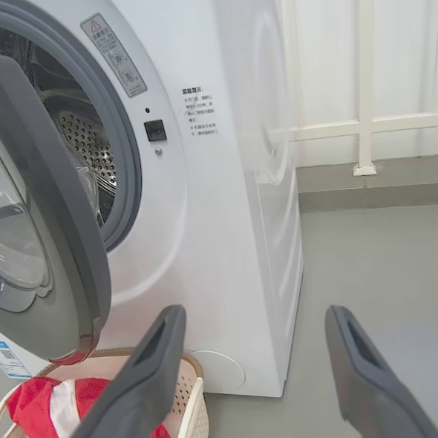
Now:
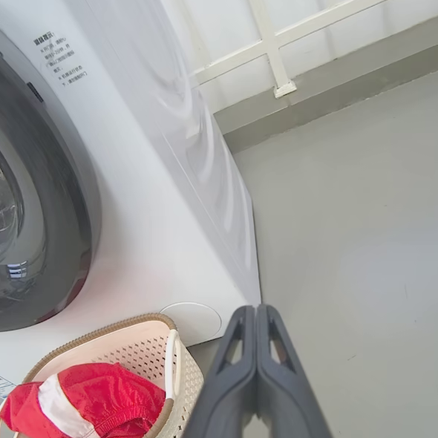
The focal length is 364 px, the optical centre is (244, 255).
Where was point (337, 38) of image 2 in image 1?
[426, 139]
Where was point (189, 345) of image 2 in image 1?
[206, 394]
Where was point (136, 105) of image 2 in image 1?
[248, 168]
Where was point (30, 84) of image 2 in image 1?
[161, 121]
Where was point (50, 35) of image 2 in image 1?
[198, 89]
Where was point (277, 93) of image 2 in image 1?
[356, 171]
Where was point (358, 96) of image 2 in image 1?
[432, 199]
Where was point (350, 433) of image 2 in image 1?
out of view
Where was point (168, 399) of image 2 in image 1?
out of view
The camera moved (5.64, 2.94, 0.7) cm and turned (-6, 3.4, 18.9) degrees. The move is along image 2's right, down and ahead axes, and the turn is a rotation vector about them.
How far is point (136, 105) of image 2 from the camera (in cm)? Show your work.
Match in image 1: (248, 168)
Lens distortion: small
With the camera's turn undone = (248, 168) rotated by (6, -3.4, -18.9) degrees = (191, 134)
Shift in x = 191 − 136 = 55 px
Pixels from centre = 191 − 244 = -53 px
Depth = (focal length × move right − pixels from centre × move ahead) ÷ shift = (364 × 5.64 − (-53) × 0.7) ÷ 55 = (2052.96 − (-37.1)) ÷ 55 = 2090.06 ÷ 55 = 38.0 cm
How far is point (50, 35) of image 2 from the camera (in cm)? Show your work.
Match in image 1: (198, 89)
Lens distortion: too large to triangulate
Depth ≈ 31.6 cm
